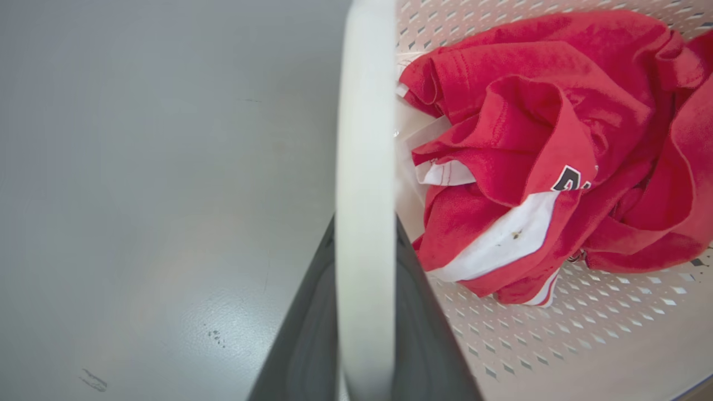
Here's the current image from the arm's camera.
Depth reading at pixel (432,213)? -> 6.9 inches.
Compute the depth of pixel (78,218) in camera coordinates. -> 6.7 inches.
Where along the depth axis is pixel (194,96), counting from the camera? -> 7.1 inches.
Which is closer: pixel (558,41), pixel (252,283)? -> Pixel (558,41).
